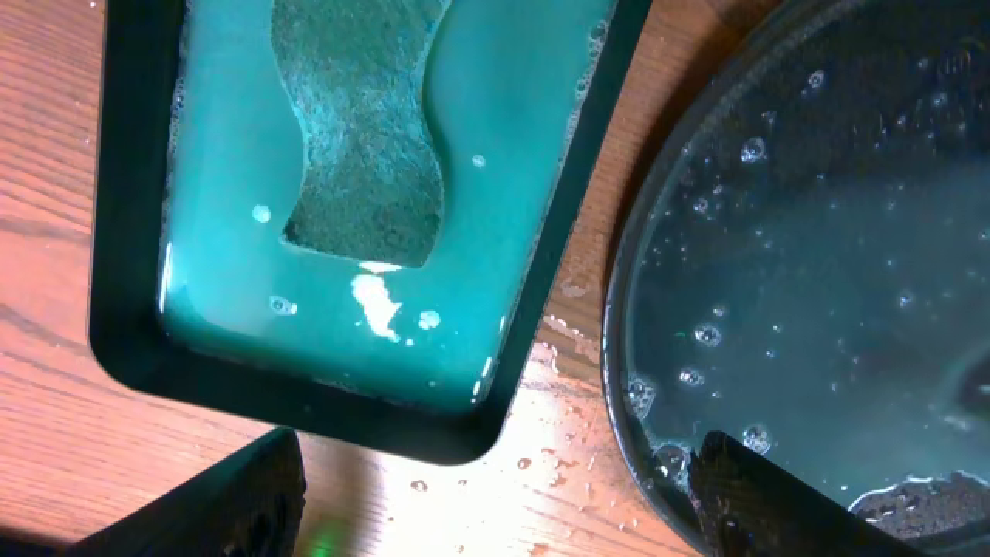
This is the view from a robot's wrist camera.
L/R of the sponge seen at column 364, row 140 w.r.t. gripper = left
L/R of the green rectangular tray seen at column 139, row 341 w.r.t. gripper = left
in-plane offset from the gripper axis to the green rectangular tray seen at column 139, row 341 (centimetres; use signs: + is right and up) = [-17.0, -6.0]
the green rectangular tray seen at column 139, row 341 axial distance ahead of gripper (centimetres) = 12.9
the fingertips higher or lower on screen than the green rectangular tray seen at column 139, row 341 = lower
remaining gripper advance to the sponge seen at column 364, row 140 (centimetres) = 15.1
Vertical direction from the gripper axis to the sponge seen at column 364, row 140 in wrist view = up
